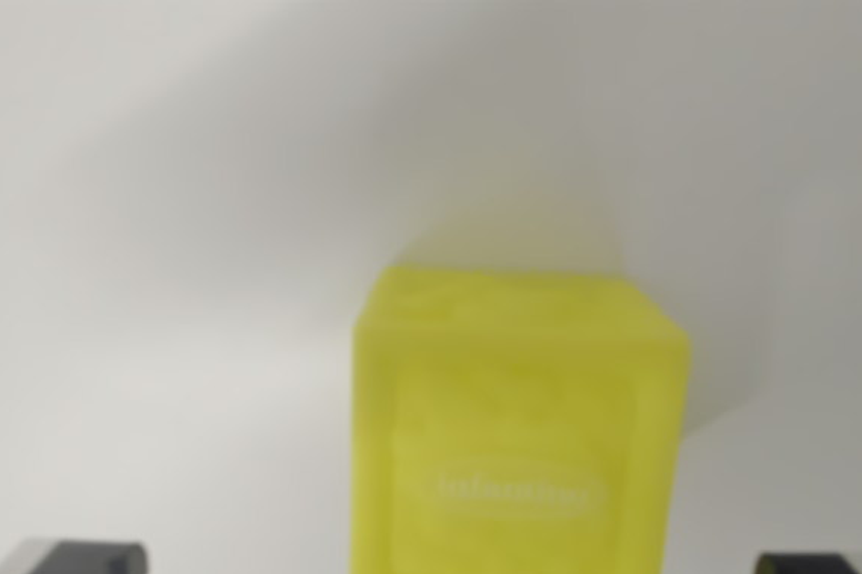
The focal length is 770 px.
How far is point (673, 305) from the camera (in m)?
0.168
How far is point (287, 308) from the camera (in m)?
0.169
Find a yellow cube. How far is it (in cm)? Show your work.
Pixel: (521, 394)
Opposite edges: (353, 443), (674, 457)
Size in the image = sqrt((674 - 353)**2 + (457 - 443)**2) = 321 px
Real size ~ 5.0 cm
Distance from the camera = focal length * real size / size in the image = 770 * 5.0 / 321 = 12.0 cm
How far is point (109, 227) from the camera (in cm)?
16.4
